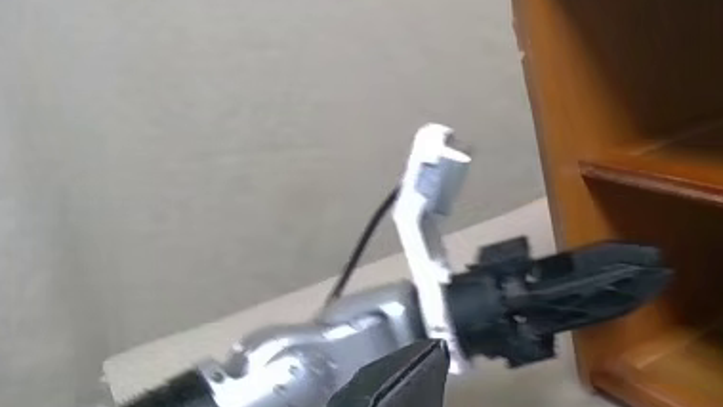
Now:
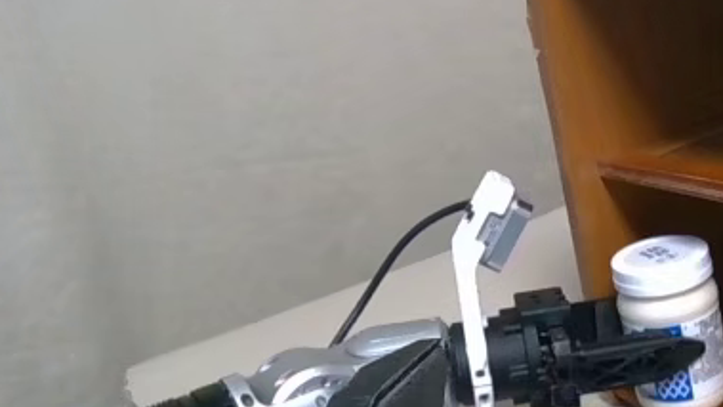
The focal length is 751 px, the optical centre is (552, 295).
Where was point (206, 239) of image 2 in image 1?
[180, 231]
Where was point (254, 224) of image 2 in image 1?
[228, 216]
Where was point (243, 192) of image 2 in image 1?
[217, 183]
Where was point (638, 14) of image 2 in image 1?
[617, 18]
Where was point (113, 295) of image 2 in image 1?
[84, 286]
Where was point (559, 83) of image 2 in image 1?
[543, 84]
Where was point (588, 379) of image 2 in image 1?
moved
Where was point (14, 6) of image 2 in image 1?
out of view
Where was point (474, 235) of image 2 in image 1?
moved
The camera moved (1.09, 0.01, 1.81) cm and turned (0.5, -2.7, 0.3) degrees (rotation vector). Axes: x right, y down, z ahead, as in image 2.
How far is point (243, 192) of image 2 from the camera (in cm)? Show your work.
In image 1: (217, 183)
Lens distortion: small
With the camera's turn undone = (217, 183) rotated by (-0.5, 2.7, -0.3) degrees = (258, 193)
Parallax in x = 258 - 243 = 15 px
Pixels from centre = 258 - 552 = -294 px
Depth = (focal length · move right - pixels from centre · move ahead) / parallax = (751 · 1.09 - (-294) · 1.81) / 15 = (818.59 - (-532.14)) / 15 = 1350.73 / 15 = 90.0 cm
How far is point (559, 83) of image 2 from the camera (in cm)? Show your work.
In image 1: (543, 84)
Lens distortion: small
With the camera's turn undone = (543, 84) rotated by (-0.5, 2.7, -0.3) degrees = (577, 91)
Parallax in x = 577 - 559 = 18 px
Pixels from centre = 577 - 552 = 25 px
Depth = (focal length · move right - pixels from centre · move ahead) / parallax = (751 · 1.09 - 25 · 1.81) / 18 = (818.59 - 45.25) / 18 = 773.34 / 18 = 43.0 cm
